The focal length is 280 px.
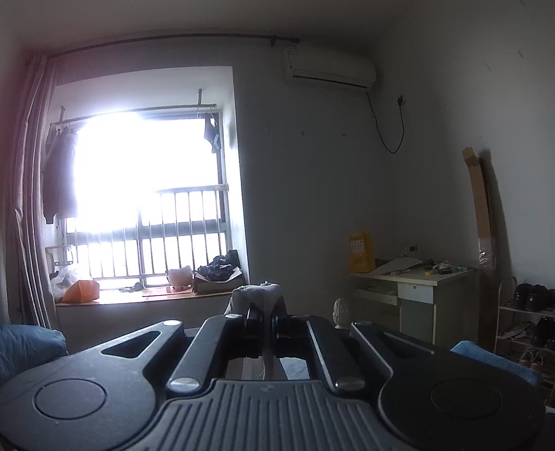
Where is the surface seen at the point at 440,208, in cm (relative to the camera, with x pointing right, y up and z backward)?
(105.9, 12.1, -162.4)

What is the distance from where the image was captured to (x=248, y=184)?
72.49 inches

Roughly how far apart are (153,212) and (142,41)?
1.50 metres

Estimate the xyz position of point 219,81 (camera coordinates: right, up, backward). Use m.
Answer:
(-0.455, 1.168, -2.042)

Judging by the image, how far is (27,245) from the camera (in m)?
1.24

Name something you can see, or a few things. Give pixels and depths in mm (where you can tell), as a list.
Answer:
- window (145, 198)
- shoe rack (532, 328)
- air conditioner (329, 67): 1941 mm

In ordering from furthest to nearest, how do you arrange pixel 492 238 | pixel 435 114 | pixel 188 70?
pixel 188 70 → pixel 435 114 → pixel 492 238

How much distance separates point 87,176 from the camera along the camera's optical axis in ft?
6.83

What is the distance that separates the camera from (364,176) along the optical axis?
205.3 cm

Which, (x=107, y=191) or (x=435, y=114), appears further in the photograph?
(x=107, y=191)

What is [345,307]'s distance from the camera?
127.0 centimetres

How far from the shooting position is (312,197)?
1926 millimetres

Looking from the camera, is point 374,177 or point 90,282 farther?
point 374,177

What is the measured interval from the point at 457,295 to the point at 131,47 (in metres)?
2.75

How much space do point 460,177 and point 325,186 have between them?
929 millimetres

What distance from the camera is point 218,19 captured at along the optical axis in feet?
5.55

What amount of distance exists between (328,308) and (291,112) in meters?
1.42

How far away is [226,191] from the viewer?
8.332ft
